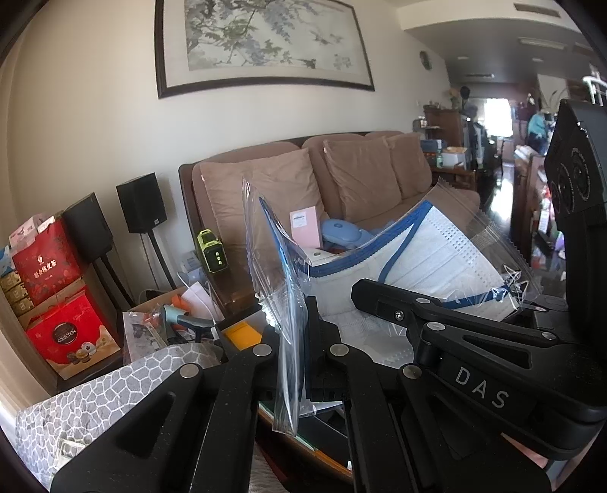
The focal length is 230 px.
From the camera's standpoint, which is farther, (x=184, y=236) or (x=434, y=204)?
(x=184, y=236)

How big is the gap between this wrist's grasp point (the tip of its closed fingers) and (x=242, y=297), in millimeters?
423

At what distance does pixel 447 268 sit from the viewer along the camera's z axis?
0.379 ft

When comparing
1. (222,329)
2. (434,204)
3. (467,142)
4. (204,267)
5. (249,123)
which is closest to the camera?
(434,204)

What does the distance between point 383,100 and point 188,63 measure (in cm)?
169.3

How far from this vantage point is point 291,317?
0.097m

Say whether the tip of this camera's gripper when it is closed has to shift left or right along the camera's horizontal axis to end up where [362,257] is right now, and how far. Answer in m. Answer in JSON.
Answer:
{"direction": "right", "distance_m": 0.041}

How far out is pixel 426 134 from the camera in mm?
2282

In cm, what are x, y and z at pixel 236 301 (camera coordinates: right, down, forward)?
(-15.1, 13.1, 51.5)

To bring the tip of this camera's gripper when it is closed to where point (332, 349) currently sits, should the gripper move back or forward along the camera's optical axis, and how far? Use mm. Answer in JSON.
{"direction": "back", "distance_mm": 52}

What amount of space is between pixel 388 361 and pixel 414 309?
0.148 ft

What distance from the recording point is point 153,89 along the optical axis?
80.4 cm

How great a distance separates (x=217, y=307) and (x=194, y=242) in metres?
0.510

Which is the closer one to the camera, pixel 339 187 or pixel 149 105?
pixel 149 105

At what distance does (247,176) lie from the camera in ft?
3.197

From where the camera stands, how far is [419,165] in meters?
1.639

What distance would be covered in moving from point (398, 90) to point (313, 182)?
177.8 centimetres

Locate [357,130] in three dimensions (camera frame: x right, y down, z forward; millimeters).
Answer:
(444, -901, 1661)

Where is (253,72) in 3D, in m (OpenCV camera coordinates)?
(-0.282, -1.008, 1.086)

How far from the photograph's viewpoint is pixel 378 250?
0.150 metres

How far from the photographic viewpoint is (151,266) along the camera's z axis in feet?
3.257

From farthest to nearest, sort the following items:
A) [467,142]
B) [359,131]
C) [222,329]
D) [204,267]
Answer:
[467,142] → [359,131] → [204,267] → [222,329]

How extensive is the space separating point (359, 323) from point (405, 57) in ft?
10.220

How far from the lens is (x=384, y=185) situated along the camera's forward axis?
1394mm

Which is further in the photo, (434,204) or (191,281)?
(191,281)

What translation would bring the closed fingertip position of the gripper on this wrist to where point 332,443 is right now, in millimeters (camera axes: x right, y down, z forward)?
(31, 163, 38)

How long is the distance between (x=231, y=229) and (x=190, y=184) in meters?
0.357
